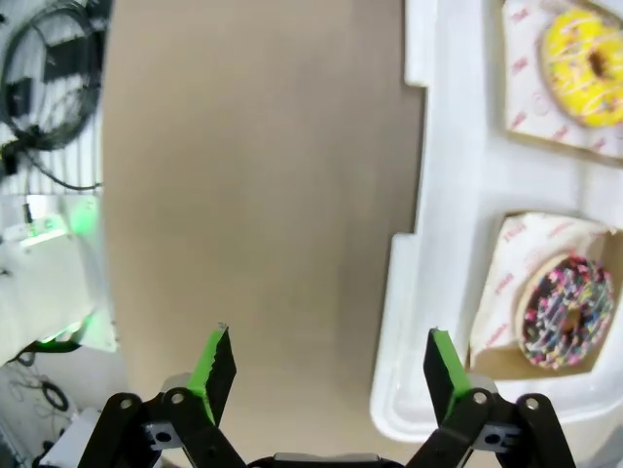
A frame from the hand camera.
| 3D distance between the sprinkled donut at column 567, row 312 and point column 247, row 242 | 0.25 m |
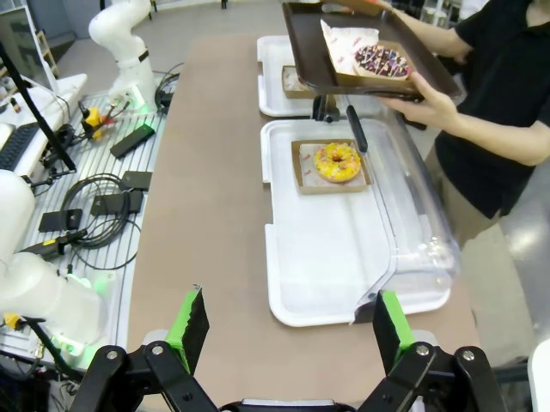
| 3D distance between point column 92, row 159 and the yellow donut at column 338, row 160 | 0.77 m |
